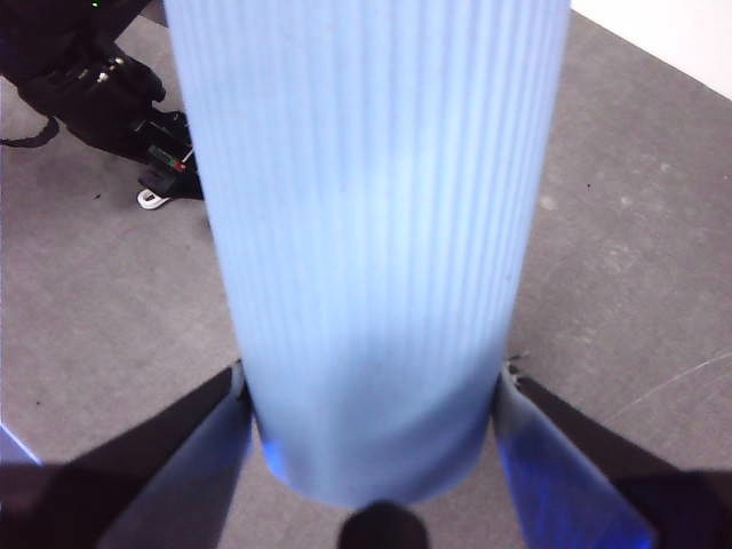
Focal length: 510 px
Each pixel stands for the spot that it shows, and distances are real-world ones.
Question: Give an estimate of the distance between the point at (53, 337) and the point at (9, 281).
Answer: Just about 5.8 cm.

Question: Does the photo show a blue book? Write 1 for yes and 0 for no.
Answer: 0

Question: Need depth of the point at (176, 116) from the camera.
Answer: Around 40.0 cm.

